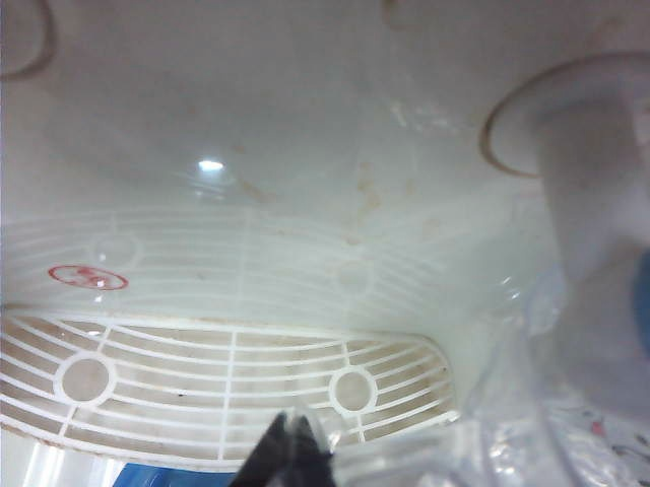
Measure the drip grid at (234, 371) to pixel (590, 179), straight line.
A: 103 mm
B: 186 mm
B: 186 mm
How far from the camera would you say the mug at (599, 233) is?
A: 35 mm
B: 141 mm
C: 18 mm
D: 71 mm
D: 71 mm
In the actual world, the mug at (599, 233) is how far from pixel (275, 79)?
A: 56 mm
B: 102 mm
A: 56 mm
What is the direct line distance between pixel (293, 26) and pixel (71, 410)?
A: 301 mm
B: 200 mm
B: 200 mm
In this picture, how far from the camera is pixel (242, 373)?
A: 448 mm
B: 222 mm
B: 222 mm
How far is pixel (71, 410) from me, looking through this camera?
A: 200 mm
B: 323 mm
A: 200 mm
